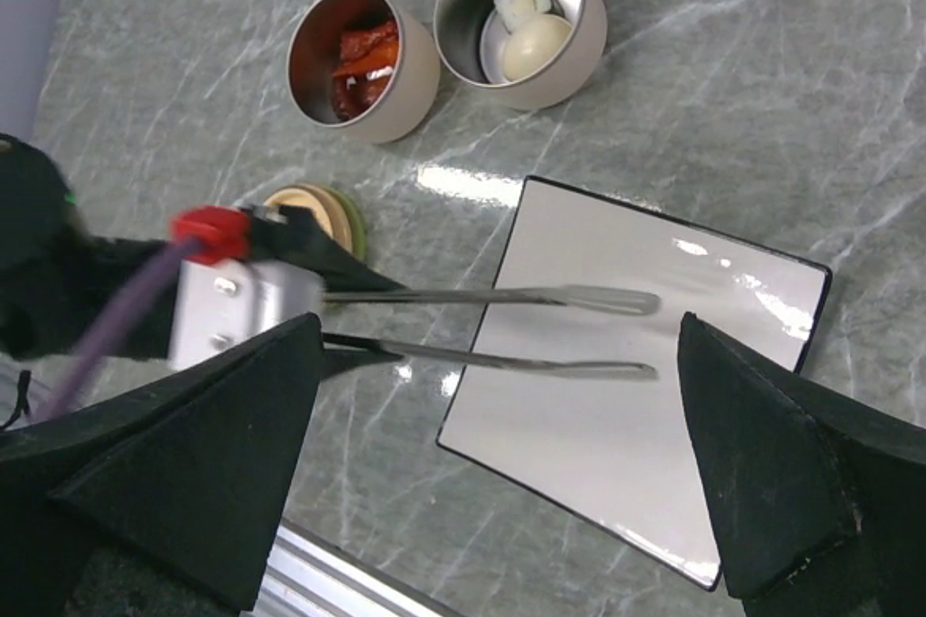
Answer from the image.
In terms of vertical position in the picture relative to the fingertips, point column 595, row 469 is further down.
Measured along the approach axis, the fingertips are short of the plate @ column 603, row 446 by 9.1 cm.
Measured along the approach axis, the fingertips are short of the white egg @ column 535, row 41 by 31.5 cm.
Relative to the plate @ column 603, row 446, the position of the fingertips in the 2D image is higher.
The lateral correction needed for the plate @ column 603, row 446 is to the right.
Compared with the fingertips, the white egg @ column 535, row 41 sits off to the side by 1.5 cm to the right.
